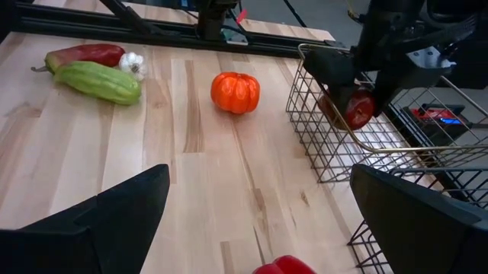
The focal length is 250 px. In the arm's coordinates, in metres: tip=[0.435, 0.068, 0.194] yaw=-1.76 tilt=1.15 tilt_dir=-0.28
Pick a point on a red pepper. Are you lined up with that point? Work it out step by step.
Red pepper: at (102, 53)
Spot straight below the gripper: below the picture
Offset right in the picture ≈ -0.221 m
Offset up in the picture ≈ 0.324 m
Picture right, in the arm's axes = (cos(yaw), sin(yaw)) = (cos(-1.76), sin(-1.76)) = (-0.188, -0.982)
Picture up, in the arm's axes = (-sin(yaw), cos(yaw)) = (0.982, -0.188)
Move = offset right × picture right + offset up × picture up = -0.221 × (-0.188, -0.982) + 0.324 × (0.982, -0.188) = (0.360, 0.156) m
New position = tip + move = (0.435, 0.068) + (0.360, 0.156) = (0.795, 0.224) m
Distance to move = √(0.360² + 0.156²) = 0.392 m
Lined up (within 0.02 m)? 0.392 ≥ 0.02, so no
